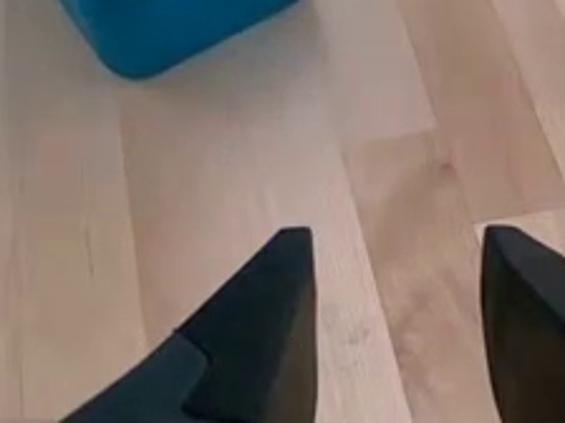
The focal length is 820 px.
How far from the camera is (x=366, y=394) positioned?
1.037 ft

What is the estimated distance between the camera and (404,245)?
342 mm

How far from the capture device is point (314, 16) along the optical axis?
0.39 m

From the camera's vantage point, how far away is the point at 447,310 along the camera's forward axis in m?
0.33

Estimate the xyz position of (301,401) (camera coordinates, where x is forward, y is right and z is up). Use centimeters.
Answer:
(8.5, 0.2, -1.9)

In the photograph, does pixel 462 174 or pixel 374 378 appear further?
pixel 462 174

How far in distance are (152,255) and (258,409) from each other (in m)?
0.28

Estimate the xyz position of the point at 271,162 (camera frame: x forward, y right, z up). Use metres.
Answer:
(0.357, -0.004, 0.022)

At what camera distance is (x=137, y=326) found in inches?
12.81

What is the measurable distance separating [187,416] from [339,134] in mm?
307

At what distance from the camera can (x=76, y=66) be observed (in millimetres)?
375

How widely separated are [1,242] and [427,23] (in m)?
0.22

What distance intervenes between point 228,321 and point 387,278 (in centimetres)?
26.2

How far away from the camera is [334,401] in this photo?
315 mm

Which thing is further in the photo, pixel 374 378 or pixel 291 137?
pixel 291 137

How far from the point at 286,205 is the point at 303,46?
0.276 feet

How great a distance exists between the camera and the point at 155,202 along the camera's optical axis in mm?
347

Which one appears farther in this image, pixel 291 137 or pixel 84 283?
pixel 291 137

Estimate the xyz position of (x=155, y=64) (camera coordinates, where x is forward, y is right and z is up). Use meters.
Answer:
(0.365, -0.057, 0.066)

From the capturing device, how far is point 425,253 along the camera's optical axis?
0.34m

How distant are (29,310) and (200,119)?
108 millimetres
